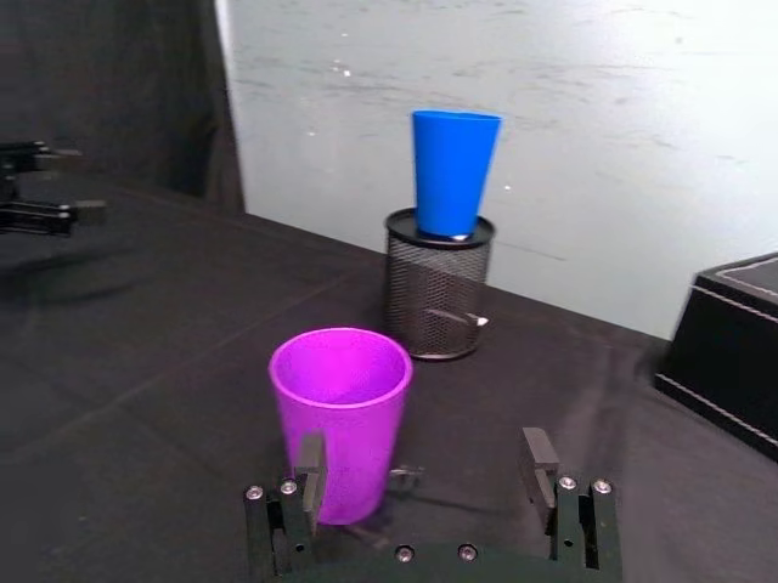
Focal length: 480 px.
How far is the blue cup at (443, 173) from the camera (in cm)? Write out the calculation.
True span ≈ 4.9 cm
Opposite edges: (416, 173), (488, 173)
Span in pixels = 488 − 416 = 72 px
Depth = focal length × true span ÷ span in pixels = 480 × 4.9 ÷ 72 = 32.7 cm
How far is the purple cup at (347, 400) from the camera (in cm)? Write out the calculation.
True span ≈ 9.6 cm
Opposite edges: (331, 328), (372, 512)
Span in pixels = √((372 − 331)² + (512 − 328)²) = 189 px
Depth = focal length × true span ÷ span in pixels = 480 × 9.6 ÷ 189 = 24.4 cm
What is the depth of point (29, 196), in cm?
70.1
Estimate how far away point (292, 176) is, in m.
1.005
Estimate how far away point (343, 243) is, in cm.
59.4
